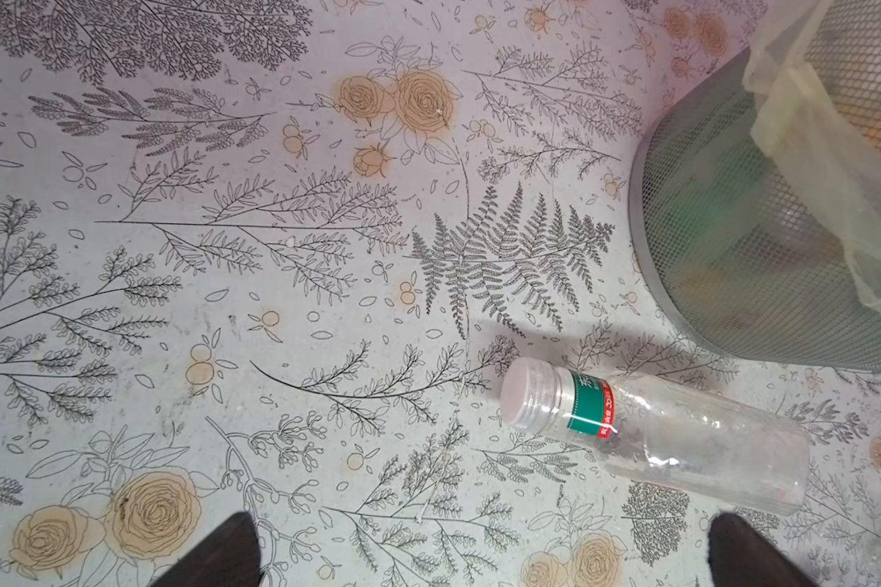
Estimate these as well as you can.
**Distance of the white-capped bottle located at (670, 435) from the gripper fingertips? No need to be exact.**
20 centimeters

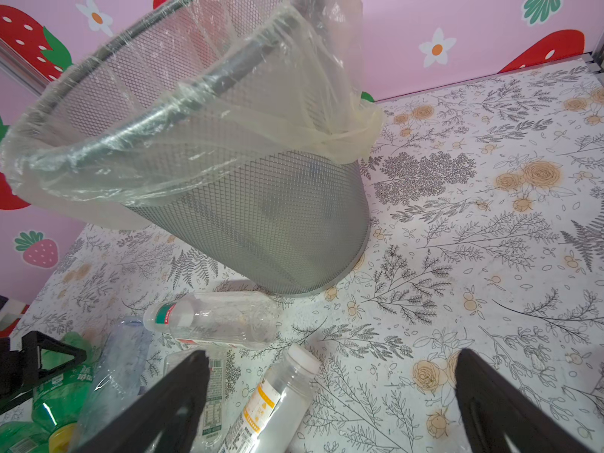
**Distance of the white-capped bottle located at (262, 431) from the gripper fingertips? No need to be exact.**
22 centimeters

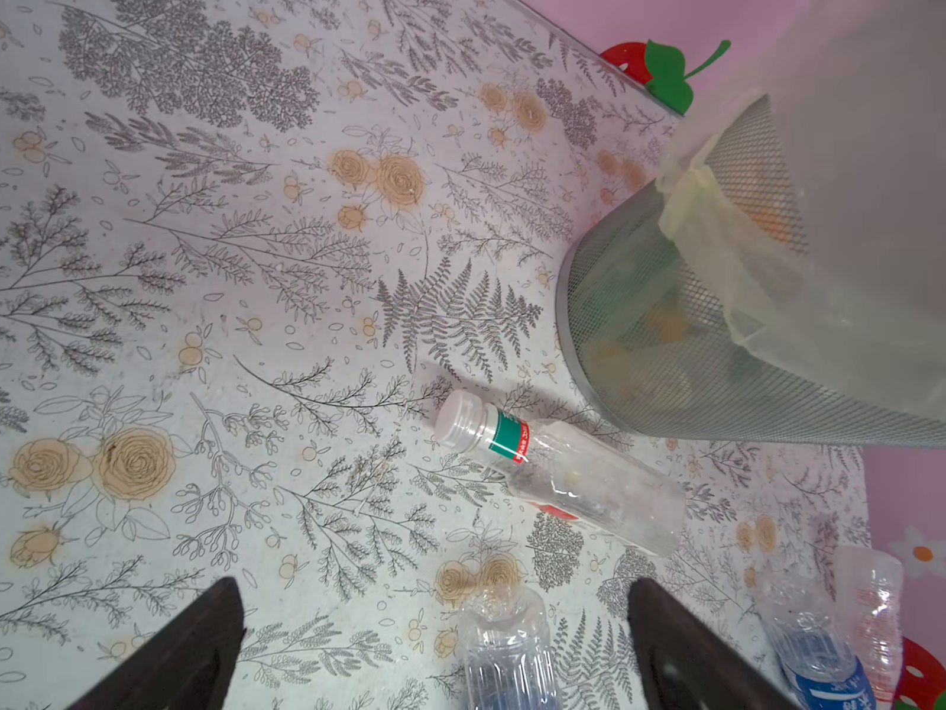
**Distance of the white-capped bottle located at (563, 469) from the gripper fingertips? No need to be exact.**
20 centimeters

